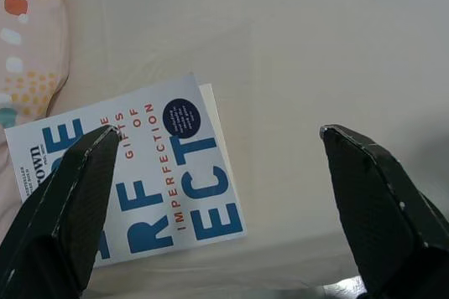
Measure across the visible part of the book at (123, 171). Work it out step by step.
Actual span ≈ 14.4 cm
Edge pixels: (106, 100), (144, 256)
Span in the image = sqrt((144 - 106)^2 + (256 - 100)^2) = 161 px
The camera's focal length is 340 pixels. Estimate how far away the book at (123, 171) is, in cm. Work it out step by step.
Distance = focal length * actual span / span in the image = 340 * 14.4 / 161 = 30.4 cm
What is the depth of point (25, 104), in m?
0.337
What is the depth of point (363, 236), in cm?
8.3
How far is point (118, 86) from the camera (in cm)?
37.9
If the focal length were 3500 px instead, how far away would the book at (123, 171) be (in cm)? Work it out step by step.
Distance = focal length * actual span / span in the image = 3500 * 14.4 / 161 = 313.0 cm
